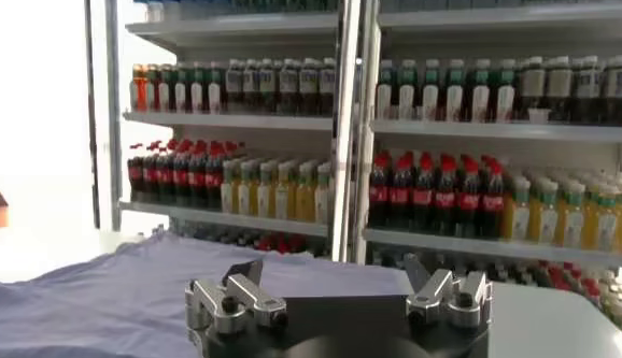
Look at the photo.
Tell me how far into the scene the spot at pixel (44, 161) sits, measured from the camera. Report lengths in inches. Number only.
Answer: 95.2
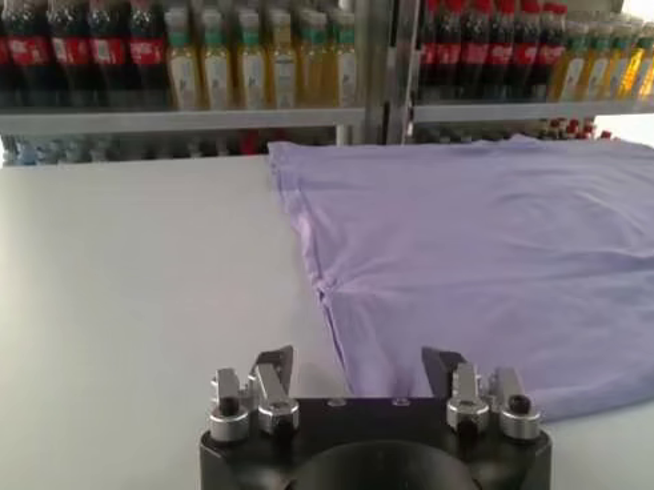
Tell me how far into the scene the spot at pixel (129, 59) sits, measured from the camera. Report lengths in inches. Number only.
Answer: 35.3
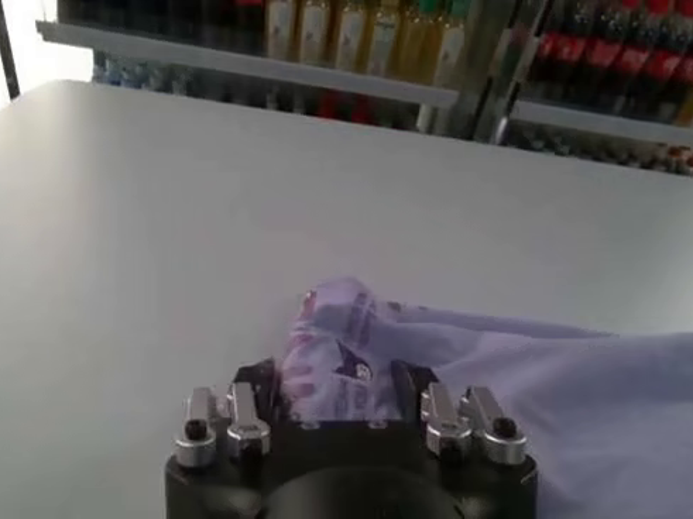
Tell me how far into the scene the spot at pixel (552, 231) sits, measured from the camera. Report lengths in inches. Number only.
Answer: 15.4
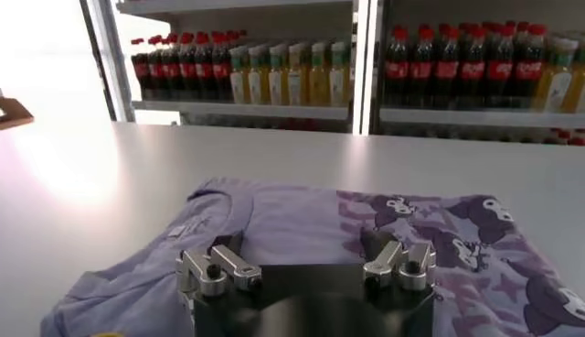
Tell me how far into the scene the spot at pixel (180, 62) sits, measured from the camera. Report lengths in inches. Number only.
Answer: 43.7
